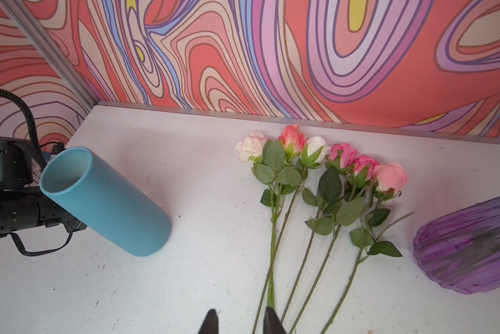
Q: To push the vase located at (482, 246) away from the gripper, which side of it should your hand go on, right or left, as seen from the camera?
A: left
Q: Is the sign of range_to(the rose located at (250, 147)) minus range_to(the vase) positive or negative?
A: positive
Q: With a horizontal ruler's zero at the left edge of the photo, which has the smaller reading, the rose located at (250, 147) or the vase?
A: the rose
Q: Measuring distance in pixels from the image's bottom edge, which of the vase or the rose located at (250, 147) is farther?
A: the rose
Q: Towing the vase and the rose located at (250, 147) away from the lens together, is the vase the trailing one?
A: yes
